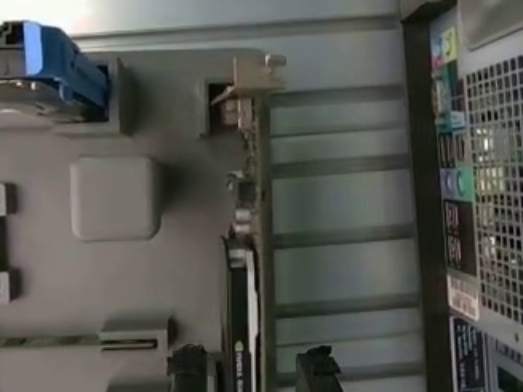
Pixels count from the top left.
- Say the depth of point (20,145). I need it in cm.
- roughly 33.8 cm
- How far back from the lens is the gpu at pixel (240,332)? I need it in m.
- roughly 0.278 m
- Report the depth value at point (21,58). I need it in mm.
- roughly 193 mm
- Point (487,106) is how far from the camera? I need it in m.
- roughly 0.286 m
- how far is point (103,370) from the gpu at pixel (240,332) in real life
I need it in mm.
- roughly 112 mm
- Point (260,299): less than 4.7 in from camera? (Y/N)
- N
